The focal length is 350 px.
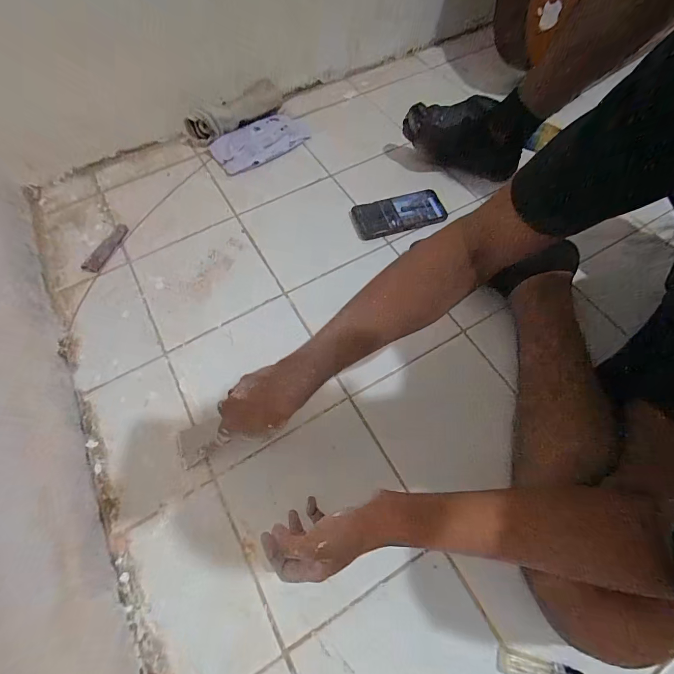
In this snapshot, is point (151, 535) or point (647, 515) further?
point (151, 535)

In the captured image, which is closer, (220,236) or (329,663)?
(329,663)

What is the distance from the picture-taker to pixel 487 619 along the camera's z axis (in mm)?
381

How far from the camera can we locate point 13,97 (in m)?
0.677

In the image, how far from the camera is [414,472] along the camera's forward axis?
44.1 centimetres

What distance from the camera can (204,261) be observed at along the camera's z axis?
597 mm

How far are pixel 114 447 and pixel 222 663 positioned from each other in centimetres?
28.1

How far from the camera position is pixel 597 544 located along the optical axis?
30.0 centimetres

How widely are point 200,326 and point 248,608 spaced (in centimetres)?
36.7

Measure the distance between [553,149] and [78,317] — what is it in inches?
25.94

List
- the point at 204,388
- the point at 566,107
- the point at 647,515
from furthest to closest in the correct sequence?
the point at 566,107
the point at 204,388
the point at 647,515

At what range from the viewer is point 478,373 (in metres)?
0.498

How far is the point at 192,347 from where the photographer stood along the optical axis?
0.526m

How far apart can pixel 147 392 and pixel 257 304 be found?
20.2 centimetres

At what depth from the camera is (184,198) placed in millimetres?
653

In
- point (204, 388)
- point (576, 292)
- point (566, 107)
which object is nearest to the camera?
point (204, 388)

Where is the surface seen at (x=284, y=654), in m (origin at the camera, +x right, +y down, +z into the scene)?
(-0.054, 0.333, 0.368)

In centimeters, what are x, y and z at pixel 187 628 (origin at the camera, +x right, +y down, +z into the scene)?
(-16.0, 31.4, 37.9)

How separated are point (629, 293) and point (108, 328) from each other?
803 millimetres

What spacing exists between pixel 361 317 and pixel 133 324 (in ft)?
1.259

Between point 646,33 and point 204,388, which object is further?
point 646,33

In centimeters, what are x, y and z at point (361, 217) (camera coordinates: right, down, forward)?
(4.3, -21.2, 61.7)

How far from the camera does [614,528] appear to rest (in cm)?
30.4
